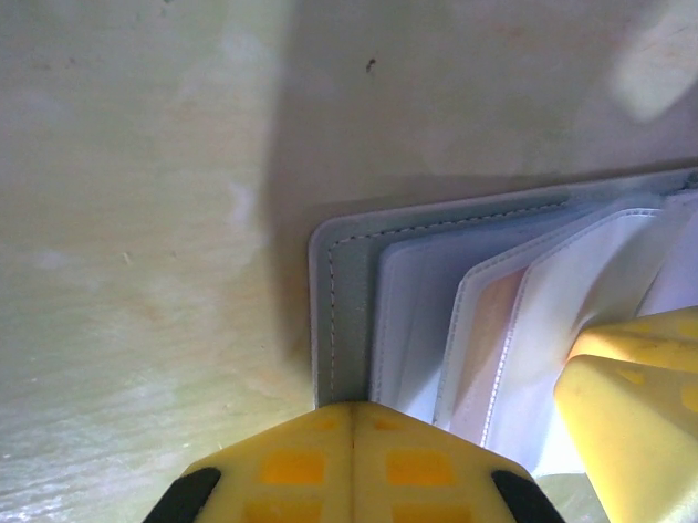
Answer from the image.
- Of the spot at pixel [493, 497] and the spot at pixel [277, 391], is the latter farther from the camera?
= yes
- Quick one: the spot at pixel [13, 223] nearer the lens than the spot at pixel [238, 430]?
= yes
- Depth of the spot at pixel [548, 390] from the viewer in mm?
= 122
